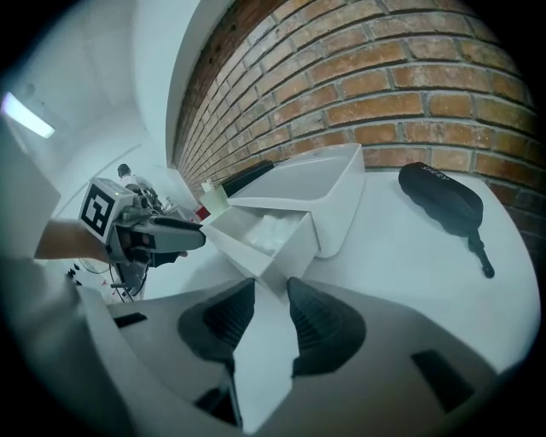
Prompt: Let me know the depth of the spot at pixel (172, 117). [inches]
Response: 25.7

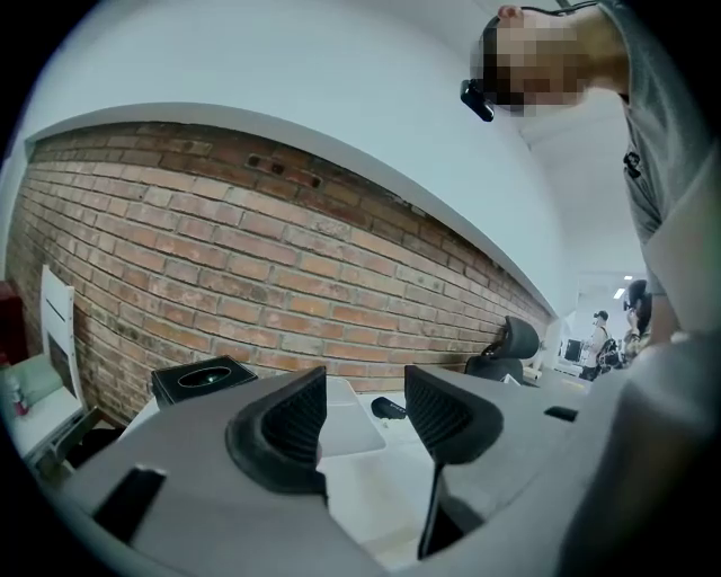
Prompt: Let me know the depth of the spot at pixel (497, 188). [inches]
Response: 23.1

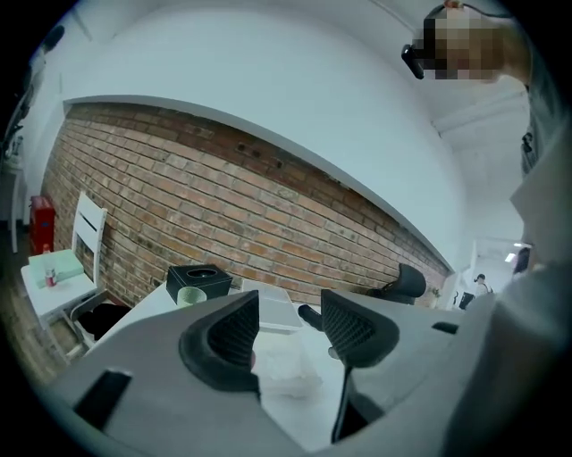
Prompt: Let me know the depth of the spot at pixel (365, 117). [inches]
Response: 21.6

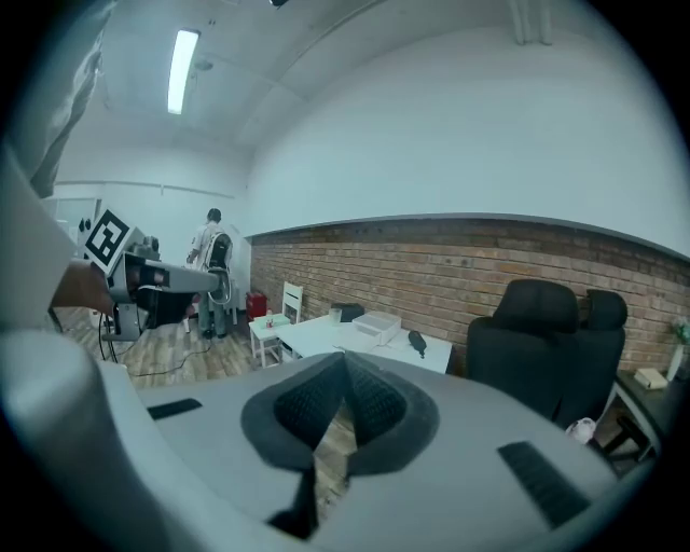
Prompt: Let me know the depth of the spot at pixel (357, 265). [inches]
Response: 46.6

